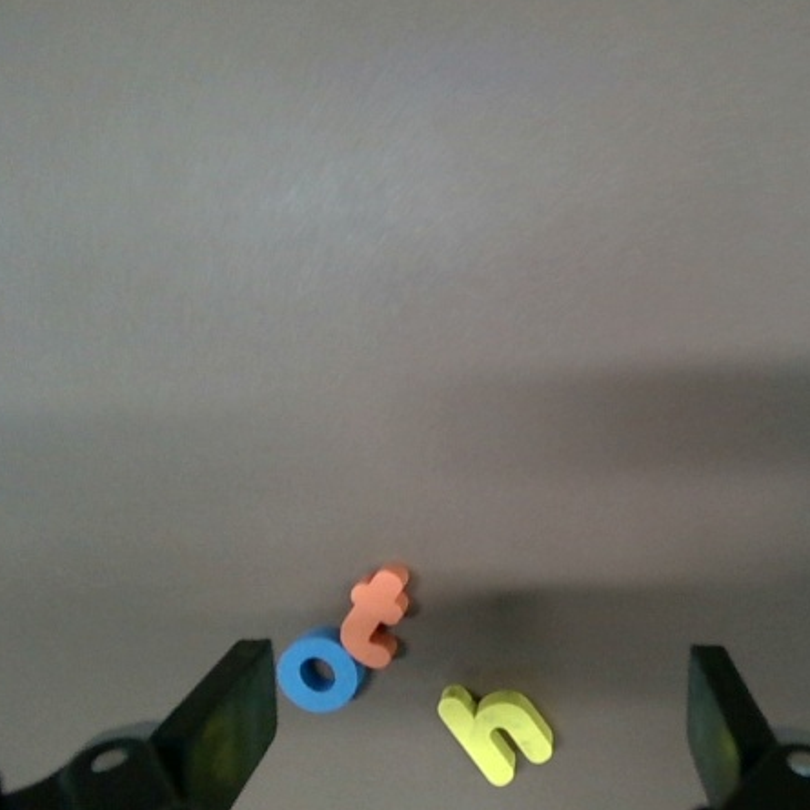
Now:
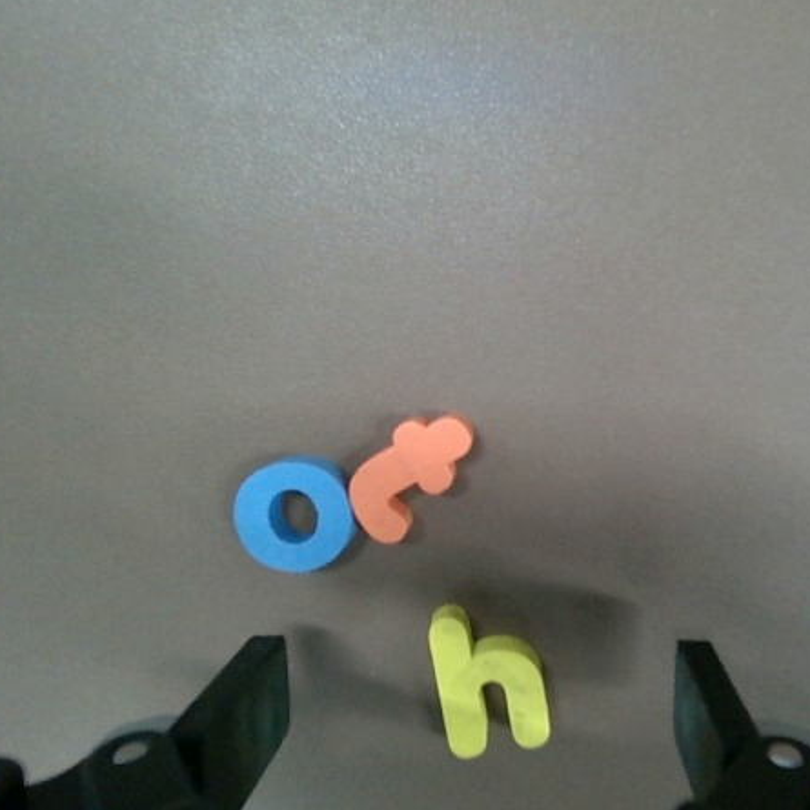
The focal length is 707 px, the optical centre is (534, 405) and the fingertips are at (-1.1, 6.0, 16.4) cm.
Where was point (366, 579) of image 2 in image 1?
[386, 692]
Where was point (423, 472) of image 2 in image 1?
[381, 613]
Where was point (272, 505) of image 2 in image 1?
[302, 673]
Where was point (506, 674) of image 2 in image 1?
[502, 719]
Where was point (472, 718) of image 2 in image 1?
[494, 756]
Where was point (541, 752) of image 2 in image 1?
[554, 761]
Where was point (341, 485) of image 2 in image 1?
[337, 643]
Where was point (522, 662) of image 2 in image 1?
[510, 708]
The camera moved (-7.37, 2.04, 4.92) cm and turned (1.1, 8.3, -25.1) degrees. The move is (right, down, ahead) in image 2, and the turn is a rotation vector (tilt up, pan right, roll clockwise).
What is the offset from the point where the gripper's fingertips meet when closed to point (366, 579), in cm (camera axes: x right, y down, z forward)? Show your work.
Match in image 1: (386, 692)
Lens distortion: small
Without the rotation = (386, 692) rotated by (-1.1, -8.3, 25.1) degrees = (157, 605)
Disparity in x = 157 - 366 = -209 px
Pixels from centre = 157 - 534 = -377 px
Depth = (focal length * move right - pixels from centre * move ahead) / disparity = (707 * (-7.37) - (-377) * 4.92) / (-209) = (-5210.59 - (-1854.84)) / (-209) = -3355.75 / (-209) = 16.1 cm
Right of the camera = (x - centre x) * depth / focal length = (366 - 534) * 16.1 / 707 = -3.8 cm
Down from the camera = (y - centre y) * depth / focal length = (579 - 405) * 16.1 / 707 = 4.0 cm
Offset = (right, down, depth) - fingertips = (-3.8, 4.0, 16.1) - (-1.1, 6.0, 16.4) = (-2.7, -2.0, -0.3) cm
Is that point where the fingertips would close? no
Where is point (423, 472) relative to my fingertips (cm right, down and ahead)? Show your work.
Match in image 1: (381, 613)
Lens distortion: small
Without the rotation = (381, 613) rotated by (-1.1, -8.3, 25.1) degrees = (189, 526)
Disparity in x = 189 - 423 = -234 px
Pixels from centre = 189 - 534 = -345 px
Depth = (focal length * move right - pixels from centre * move ahead) / disparity = (707 * (-7.37) - (-345) * 4.92) / (-234) = (-5210.59 - (-1697.4)) / (-234) = -3513.19 / (-234) = 15.0 cm
Right of the camera = (x - centre x) * depth / focal length = (423 - 534) * 15.0 / 707 = -2.4 cm
Down from the camera = (y - centre y) * depth / focal length = (472 - 405) * 15.0 / 707 = 1.4 cm
Offset = (right, down, depth) - fingertips = (-2.4, 1.4, 15.0) - (-1.1, 6.0, 16.4) = (-1.3, -4.6, -1.4) cm
Is that point where the fingertips would close? no
